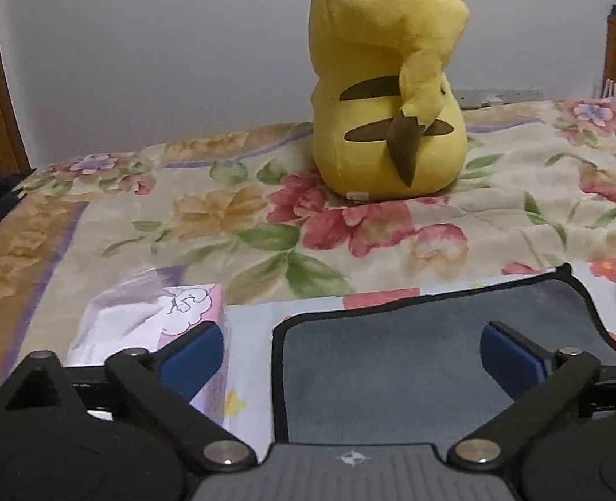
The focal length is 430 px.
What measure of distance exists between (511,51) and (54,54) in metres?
1.81

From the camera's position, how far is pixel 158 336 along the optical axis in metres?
0.30

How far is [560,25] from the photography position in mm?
1348

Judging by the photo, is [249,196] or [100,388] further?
[249,196]

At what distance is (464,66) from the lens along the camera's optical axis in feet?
4.83

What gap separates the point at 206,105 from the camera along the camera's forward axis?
1502mm

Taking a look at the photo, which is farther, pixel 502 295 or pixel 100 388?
pixel 502 295

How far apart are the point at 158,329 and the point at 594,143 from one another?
33.45 inches

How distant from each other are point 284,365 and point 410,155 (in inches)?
12.88

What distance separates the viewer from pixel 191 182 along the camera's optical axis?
709 mm

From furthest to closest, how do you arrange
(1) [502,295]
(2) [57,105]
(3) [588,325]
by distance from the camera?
1. (2) [57,105]
2. (1) [502,295]
3. (3) [588,325]

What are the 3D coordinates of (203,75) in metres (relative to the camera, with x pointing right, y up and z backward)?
(-0.392, 0.627, -1.434)

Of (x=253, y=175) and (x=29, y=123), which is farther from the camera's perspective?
(x=29, y=123)

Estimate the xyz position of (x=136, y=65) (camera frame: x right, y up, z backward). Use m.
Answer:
(-0.653, 0.668, -1.385)

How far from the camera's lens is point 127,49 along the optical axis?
134.6 centimetres

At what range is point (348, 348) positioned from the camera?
35.0 cm

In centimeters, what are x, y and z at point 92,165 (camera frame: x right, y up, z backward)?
(-43.1, 16.0, -76.0)

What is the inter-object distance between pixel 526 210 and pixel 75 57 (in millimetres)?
1593

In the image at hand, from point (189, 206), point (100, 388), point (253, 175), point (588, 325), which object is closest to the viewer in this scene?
point (100, 388)

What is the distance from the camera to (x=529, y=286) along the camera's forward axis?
0.39 meters

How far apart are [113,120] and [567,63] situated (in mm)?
1890

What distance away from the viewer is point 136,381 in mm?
85

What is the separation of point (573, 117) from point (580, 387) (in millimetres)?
951
